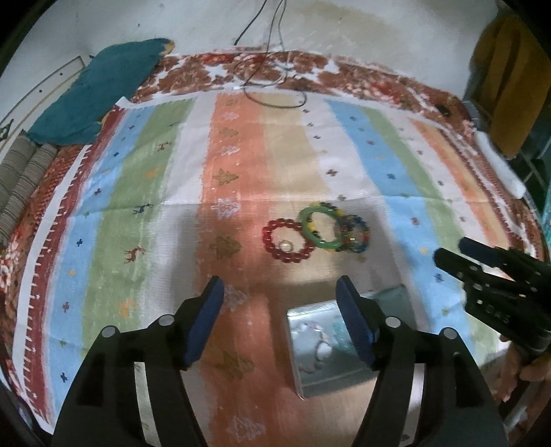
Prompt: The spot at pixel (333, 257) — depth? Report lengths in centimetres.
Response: It's about 28.8 centimetres away.

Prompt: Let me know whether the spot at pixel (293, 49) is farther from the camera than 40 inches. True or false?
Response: false

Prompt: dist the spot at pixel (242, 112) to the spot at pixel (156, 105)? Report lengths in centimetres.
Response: My estimate is 28.2 centimetres.

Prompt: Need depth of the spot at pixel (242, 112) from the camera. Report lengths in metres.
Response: It's 0.464 metres away.

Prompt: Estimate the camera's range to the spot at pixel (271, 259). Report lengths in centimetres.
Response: I'd say 27.5 centimetres.

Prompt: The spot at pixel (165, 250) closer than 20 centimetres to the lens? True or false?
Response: false

